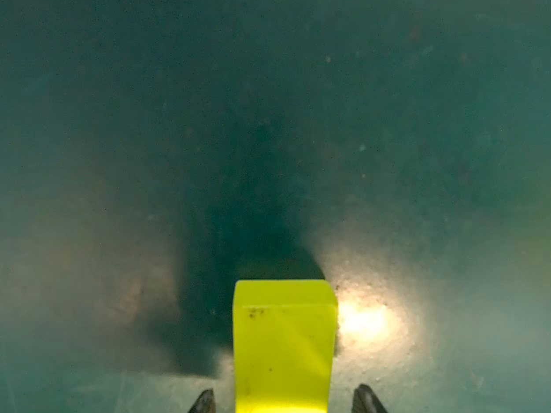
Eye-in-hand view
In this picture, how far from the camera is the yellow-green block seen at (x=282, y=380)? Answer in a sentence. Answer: The distance between the lens and the yellow-green block seen at (x=282, y=380) is 82 millimetres.
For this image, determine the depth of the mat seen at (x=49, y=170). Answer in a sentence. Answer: The distance from the camera to the mat seen at (x=49, y=170) is 81 millimetres.
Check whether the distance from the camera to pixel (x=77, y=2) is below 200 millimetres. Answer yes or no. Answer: yes
